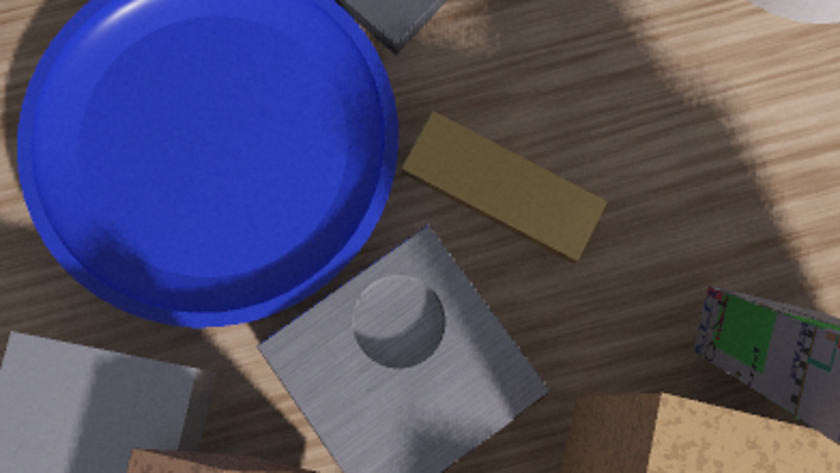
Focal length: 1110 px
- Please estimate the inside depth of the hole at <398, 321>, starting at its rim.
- around 11 mm
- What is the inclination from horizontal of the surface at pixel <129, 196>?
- around 0°
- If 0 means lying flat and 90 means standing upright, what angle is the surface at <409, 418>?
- around 0°
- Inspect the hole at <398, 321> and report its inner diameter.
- around 32 mm
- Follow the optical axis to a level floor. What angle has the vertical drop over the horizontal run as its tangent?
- around 81°
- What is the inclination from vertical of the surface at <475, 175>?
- around 90°
